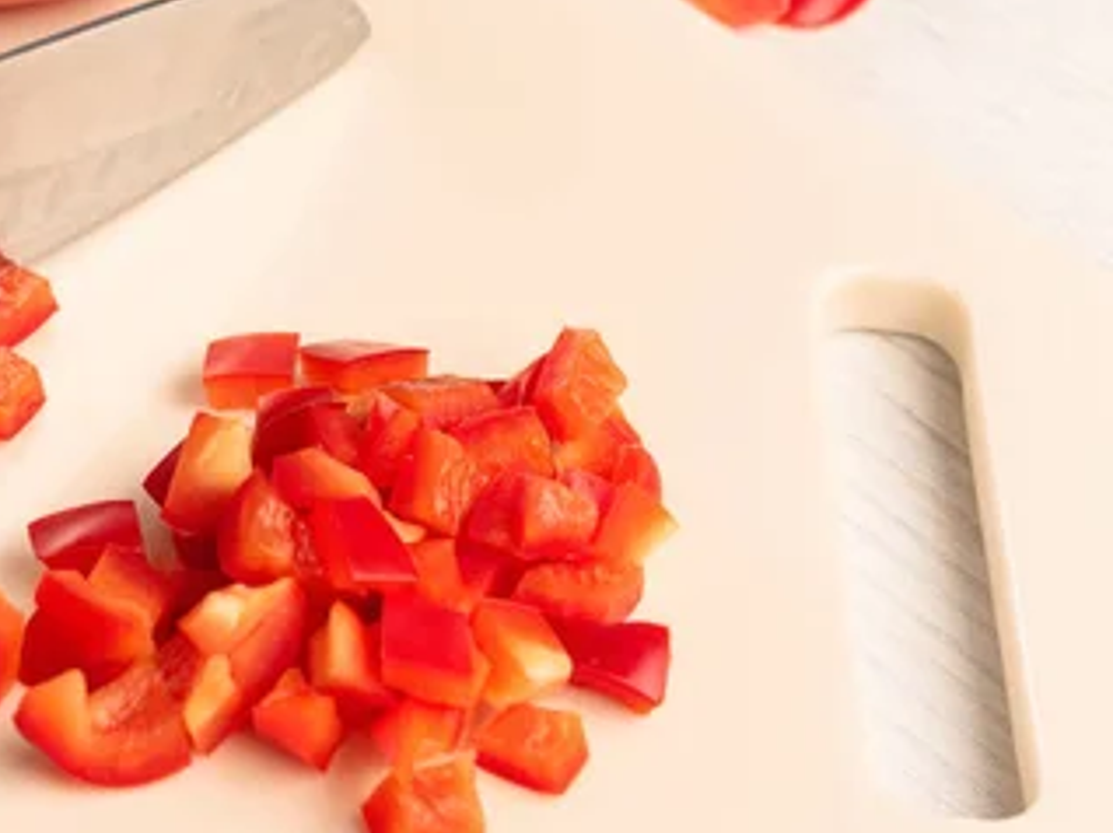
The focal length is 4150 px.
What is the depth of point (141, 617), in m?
0.64
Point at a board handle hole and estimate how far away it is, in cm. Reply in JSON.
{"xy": [922, 554], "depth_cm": 70.5}
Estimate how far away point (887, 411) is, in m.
0.73
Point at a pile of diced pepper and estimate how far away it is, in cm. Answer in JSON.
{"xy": [341, 582], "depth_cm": 64.5}
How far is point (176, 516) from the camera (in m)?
0.66
